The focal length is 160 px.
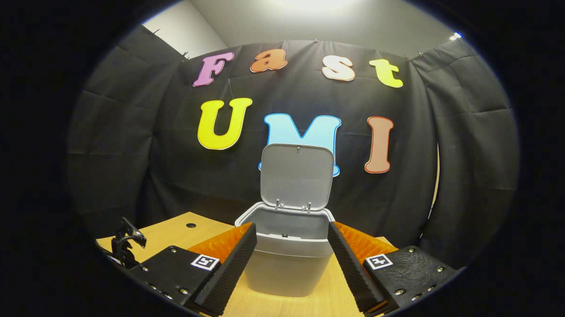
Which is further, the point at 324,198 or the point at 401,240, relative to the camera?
the point at 401,240

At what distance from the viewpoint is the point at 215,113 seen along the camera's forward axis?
690 mm

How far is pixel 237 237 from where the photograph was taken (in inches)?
4.43

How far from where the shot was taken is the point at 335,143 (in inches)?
23.97

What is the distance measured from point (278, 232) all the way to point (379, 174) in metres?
0.53

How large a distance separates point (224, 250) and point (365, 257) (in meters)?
0.10

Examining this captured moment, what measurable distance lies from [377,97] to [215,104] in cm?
82.5

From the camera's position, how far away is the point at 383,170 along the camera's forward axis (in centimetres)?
59.4

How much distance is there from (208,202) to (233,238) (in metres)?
0.72

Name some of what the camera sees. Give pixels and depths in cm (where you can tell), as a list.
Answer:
- lid (296,176): 39.9 cm
- bin (287,265)

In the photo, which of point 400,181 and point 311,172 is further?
point 400,181

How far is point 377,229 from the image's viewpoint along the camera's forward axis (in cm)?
60.1

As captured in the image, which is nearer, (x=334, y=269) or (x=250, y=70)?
(x=334, y=269)

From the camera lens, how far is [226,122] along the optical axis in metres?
0.69

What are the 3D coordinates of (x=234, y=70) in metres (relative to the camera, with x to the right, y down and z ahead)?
(-0.290, -0.585, 0.714)

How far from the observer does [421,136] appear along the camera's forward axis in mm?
528

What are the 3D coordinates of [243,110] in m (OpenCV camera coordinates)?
(-0.189, -0.260, 0.671)

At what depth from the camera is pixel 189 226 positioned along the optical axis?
22.49 inches
